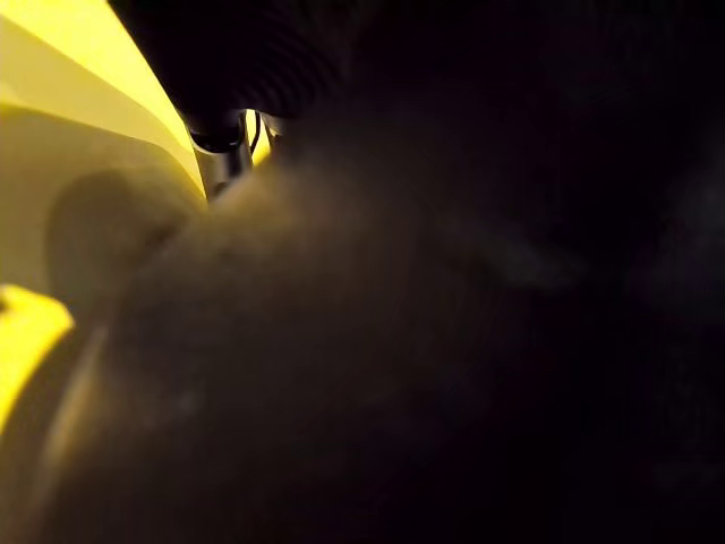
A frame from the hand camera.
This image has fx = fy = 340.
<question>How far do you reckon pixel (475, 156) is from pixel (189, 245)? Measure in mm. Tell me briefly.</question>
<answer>Estimated: 81mm.</answer>
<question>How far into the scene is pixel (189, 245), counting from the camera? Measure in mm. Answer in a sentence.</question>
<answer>Pixel (189, 245) sits about 100mm away.</answer>
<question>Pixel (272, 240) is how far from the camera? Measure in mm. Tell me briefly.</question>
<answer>88mm, roughly.</answer>
